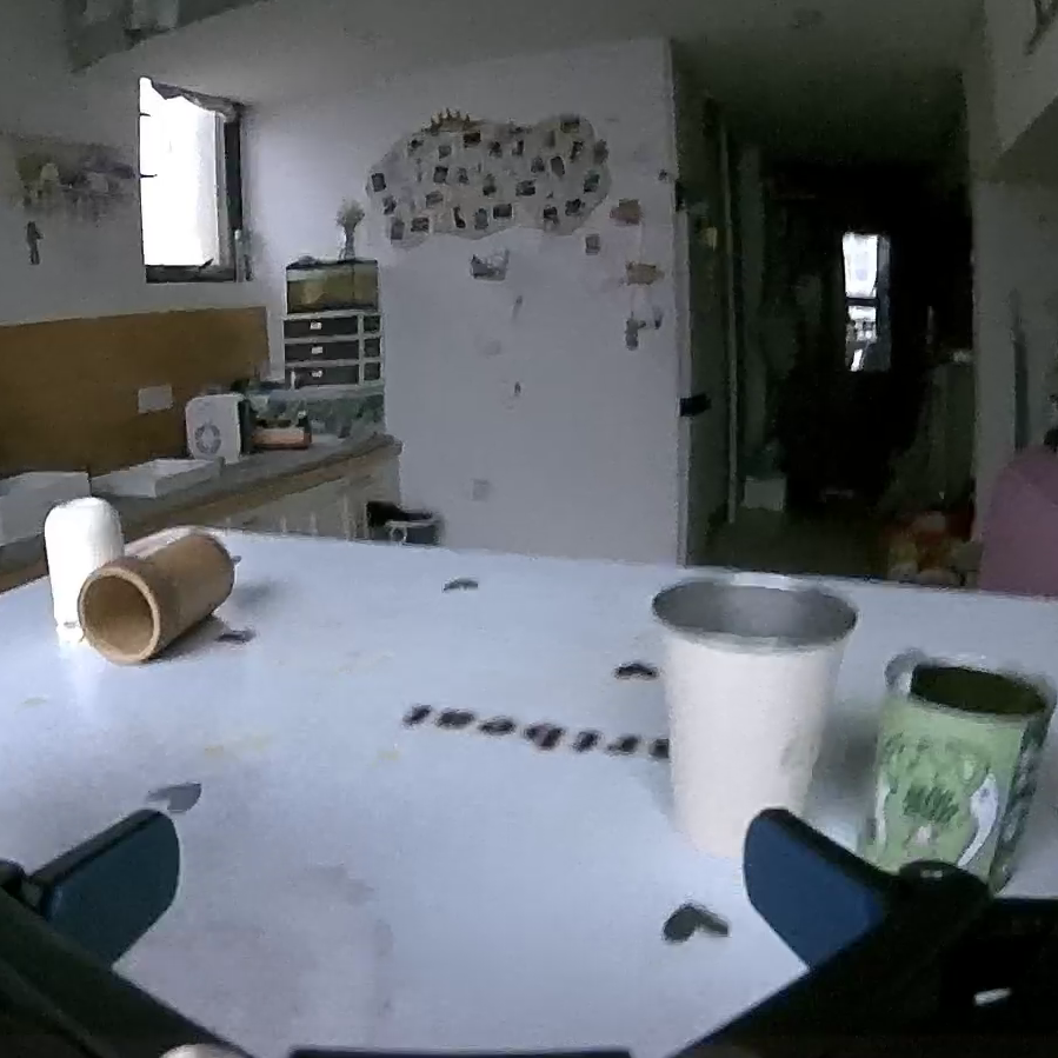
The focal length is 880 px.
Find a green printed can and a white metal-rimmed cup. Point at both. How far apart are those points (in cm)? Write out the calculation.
Green printed can: pixel (963, 773), depth ~ 27.5 cm
White metal-rimmed cup: pixel (751, 714), depth ~ 30.6 cm
Offset in the image plane ~ 7.7 cm
Depth offset = 30.6 - 27.5 = 3.1 cm
Straight-line distance = sqrt(offset in the image plane**2 + depth offset**2) = sqrt(7.7**2 + 3.1**2) = 8.3 cm
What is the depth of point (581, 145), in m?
2.642
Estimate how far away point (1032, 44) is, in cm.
124.4
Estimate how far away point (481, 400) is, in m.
3.051
